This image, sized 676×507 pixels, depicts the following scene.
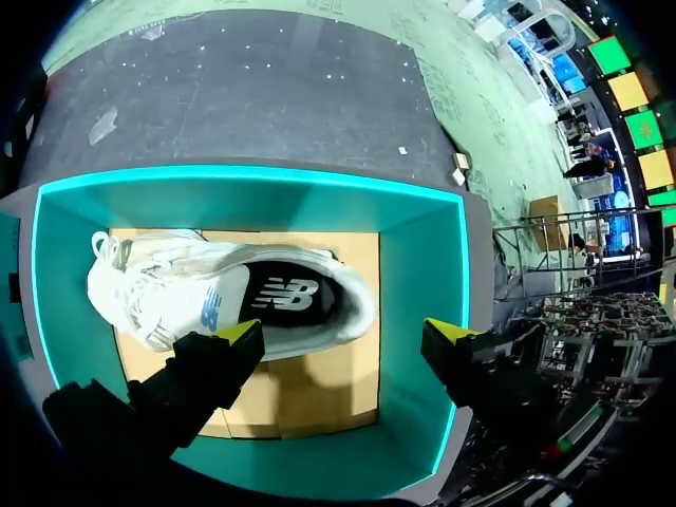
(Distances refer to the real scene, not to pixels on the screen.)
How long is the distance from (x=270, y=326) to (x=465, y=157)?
180.4 cm

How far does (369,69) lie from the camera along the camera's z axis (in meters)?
1.339

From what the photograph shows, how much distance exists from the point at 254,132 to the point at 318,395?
1.169 m

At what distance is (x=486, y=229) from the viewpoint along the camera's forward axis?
1.245 ft

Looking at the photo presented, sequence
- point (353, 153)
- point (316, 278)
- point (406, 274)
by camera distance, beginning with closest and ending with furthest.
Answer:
1. point (316, 278)
2. point (406, 274)
3. point (353, 153)

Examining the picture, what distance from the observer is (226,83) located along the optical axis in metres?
0.959

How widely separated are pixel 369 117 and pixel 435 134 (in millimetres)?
572

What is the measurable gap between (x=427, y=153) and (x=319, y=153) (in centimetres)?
77.3

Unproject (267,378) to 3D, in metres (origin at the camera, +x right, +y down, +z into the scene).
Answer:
(-0.087, 0.157, 0.215)

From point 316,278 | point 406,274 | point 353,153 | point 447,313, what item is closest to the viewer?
point 447,313

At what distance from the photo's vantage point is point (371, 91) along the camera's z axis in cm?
130.3

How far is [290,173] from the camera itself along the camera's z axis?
0.116 meters

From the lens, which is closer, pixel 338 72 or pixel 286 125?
pixel 286 125

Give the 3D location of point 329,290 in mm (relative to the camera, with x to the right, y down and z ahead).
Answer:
(-12, 44, 201)

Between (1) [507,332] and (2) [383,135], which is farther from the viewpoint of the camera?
(1) [507,332]

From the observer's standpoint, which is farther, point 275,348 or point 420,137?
point 420,137

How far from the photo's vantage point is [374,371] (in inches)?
10.29

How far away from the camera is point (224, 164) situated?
0.235 metres

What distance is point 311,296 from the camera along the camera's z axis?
198 mm

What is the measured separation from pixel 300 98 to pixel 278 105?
14.5 cm

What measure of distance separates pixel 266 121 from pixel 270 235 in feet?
3.531

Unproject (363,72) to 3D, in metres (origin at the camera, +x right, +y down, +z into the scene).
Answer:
(0.158, -1.274, 1.315)

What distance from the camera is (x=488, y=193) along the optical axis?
157.4 centimetres
